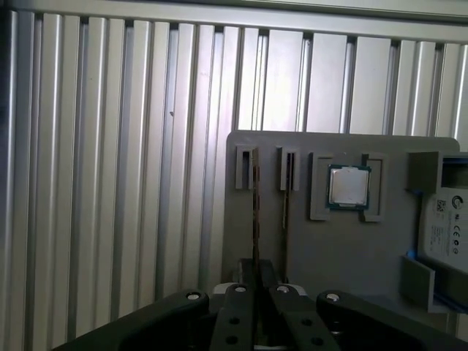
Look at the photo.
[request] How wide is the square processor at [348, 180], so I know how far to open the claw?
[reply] 3.4 centimeters.
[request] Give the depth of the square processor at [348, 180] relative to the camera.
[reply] 24.1 centimeters.
